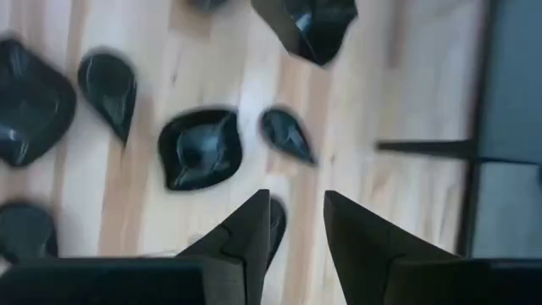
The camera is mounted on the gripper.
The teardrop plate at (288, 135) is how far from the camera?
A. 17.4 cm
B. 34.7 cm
B.
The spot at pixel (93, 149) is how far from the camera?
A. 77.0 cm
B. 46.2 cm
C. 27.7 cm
C.
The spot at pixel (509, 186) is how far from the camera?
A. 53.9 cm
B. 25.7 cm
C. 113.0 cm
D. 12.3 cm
A.
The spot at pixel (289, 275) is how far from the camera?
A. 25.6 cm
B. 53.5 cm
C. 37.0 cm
C.
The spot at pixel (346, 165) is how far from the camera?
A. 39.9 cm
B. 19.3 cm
A.
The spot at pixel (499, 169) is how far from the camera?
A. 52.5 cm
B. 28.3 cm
A.
